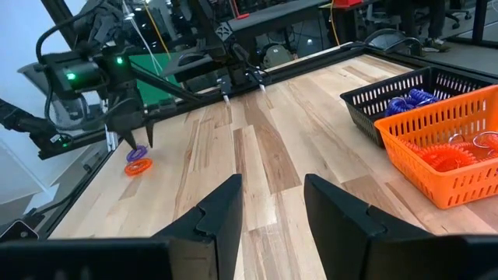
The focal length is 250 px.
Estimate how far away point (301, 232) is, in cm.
26.8
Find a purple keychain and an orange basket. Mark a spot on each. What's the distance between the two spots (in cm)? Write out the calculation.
Purple keychain: at (135, 155), depth ≈ 55.7 cm
Orange basket: at (464, 115), depth ≈ 30.4 cm
Gap in the image plane ≈ 51.9 cm
Depth gap = 55.7 - 30.4 = 25.3 cm
Distance = sqrt(gap in the image plane^2 + depth gap^2) = sqrt(51.9^2 + 25.3^2) = 57.7 cm
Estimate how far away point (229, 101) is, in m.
0.703
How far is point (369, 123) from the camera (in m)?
0.333
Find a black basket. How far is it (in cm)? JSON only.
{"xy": [440, 82], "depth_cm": 38.2}
